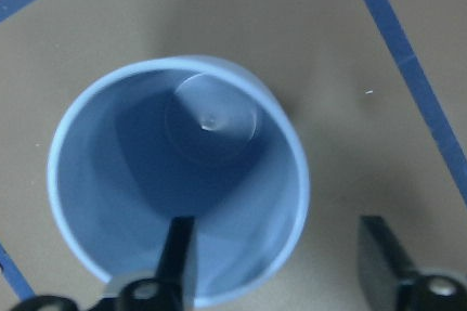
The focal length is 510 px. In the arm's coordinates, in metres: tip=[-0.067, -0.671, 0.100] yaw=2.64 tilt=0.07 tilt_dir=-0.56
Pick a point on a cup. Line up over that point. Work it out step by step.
Cup: pixel (170, 137)
Going straight down, the gripper lands at: (279, 241)
Gap right in the picture ≈ -0.053 m
Gap up in the picture ≈ 0.013 m
Picture right, in the arm's axes = (cos(yaw), sin(yaw)) = (cos(2.64), sin(2.64)) = (-0.877, 0.481)
Picture up, in the arm's axes = (-sin(yaw), cos(yaw)) = (-0.481, -0.877)
Move = gap right * picture right + gap up * picture up = -0.053 * (-0.877, 0.481) + 0.013 * (-0.481, -0.877) = (0.040, -0.037) m
Target = tip + move = (-0.067, -0.671) + (0.040, -0.037) = (-0.027, -0.708) m
Length of the move = sqrt(0.040^2 + (-0.037)^2) = 0.054 m
Already lined up (within 0.02 m)? 0.054 >= 0.02, so no
